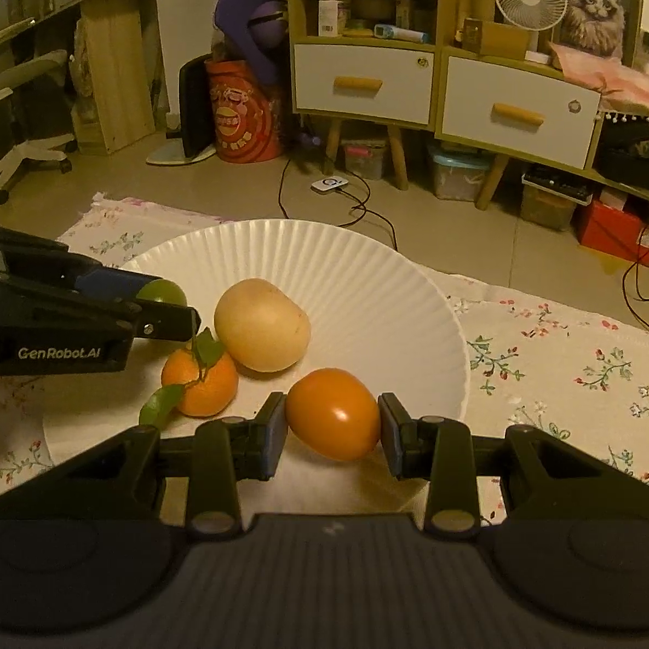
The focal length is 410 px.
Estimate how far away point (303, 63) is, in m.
0.922
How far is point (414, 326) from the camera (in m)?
0.210
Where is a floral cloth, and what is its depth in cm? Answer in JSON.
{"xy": [647, 388], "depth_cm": 20.5}
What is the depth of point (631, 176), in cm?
72.9
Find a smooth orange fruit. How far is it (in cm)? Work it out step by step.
Pixel: (333, 412)
Edge pixels: (299, 380), (370, 451)
Size in pixels = sqrt((370 - 299)**2 + (451 - 380)**2) = 100 px
Physical size ~ 3.5 cm
Distance = focal length * physical size / size in pixels = 410 * 3.5 / 100 = 14.3 cm
